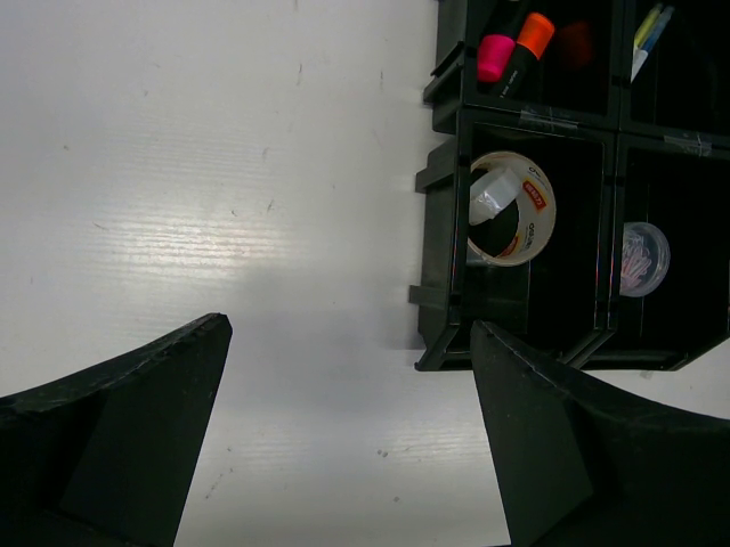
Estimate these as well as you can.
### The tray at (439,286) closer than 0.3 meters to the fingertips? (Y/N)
Y.

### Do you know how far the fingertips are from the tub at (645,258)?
0.308 meters.

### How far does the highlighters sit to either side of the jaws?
Right: 0.128 meters.

